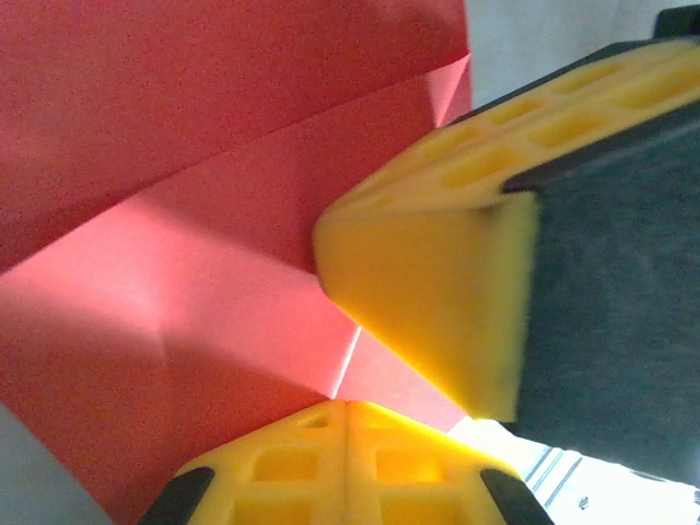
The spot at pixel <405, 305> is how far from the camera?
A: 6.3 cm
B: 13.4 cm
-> A
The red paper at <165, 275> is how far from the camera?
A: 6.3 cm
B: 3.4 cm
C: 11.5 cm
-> A
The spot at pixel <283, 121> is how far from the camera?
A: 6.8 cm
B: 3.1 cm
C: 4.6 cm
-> A
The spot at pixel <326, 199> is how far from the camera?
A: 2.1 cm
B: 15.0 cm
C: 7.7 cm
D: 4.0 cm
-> C
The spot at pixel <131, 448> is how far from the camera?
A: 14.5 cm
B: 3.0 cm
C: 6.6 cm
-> C
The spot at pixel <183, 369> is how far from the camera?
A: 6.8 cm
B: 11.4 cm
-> A
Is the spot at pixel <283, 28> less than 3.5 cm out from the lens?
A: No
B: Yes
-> A
